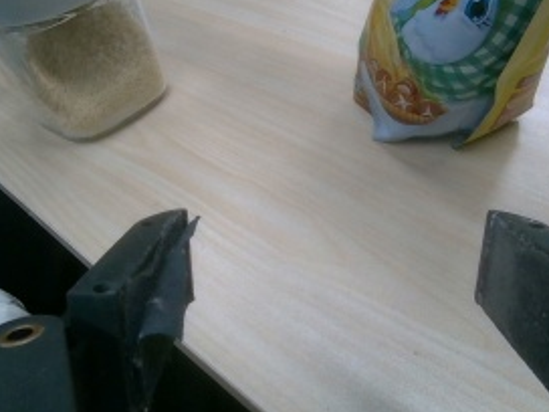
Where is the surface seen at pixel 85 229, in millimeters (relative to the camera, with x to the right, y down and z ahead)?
(-89, 11, 211)

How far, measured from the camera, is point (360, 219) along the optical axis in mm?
193

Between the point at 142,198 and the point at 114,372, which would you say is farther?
the point at 142,198

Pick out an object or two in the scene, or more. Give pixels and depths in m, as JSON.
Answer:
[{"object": "yellow pouch", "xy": [453, 45], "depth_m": 0.162}, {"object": "jar", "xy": [83, 63], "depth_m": 0.223}]

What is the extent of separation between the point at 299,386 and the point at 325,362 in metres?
0.01

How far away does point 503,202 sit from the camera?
0.19 metres

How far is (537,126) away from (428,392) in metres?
0.15

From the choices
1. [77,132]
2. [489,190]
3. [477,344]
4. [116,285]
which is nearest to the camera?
[116,285]

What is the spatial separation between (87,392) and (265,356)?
10.0 cm

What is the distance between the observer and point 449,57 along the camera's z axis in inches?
6.54

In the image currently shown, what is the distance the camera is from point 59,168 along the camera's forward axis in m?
0.24

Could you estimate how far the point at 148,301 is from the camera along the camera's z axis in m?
0.07

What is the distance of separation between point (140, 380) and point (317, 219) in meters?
0.14

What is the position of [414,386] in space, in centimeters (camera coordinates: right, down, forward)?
(4.7, 6.0, 14.4)

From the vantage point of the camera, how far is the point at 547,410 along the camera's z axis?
134mm

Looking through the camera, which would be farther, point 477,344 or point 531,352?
point 477,344

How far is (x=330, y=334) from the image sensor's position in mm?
160

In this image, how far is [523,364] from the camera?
5.65 inches
